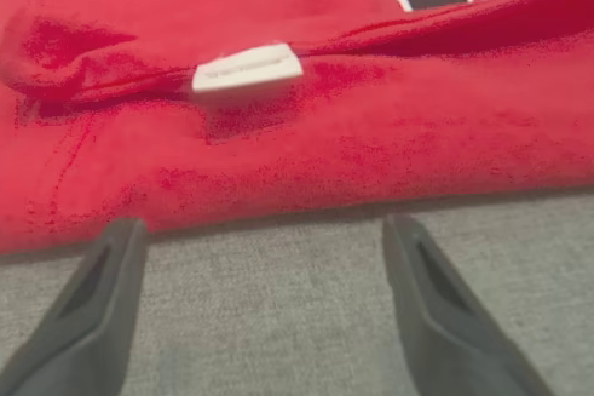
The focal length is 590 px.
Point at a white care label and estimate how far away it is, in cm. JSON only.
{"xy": [267, 63], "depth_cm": 13.9}
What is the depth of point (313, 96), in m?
0.153
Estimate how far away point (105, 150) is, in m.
0.148
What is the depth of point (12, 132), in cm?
15.9
